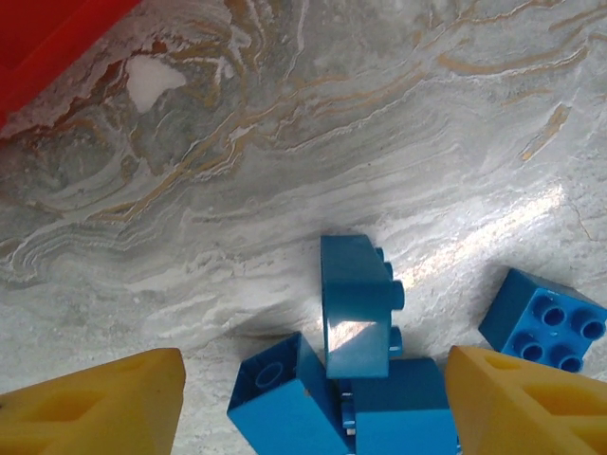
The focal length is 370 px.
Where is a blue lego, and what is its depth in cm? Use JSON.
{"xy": [361, 294], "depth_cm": 10.6}
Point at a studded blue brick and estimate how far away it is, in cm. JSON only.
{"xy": [403, 416], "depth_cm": 13.7}
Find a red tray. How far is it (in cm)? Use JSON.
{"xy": [45, 33], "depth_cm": 9.9}
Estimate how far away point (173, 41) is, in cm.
13.2
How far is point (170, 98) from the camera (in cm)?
13.7
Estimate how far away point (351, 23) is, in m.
0.130
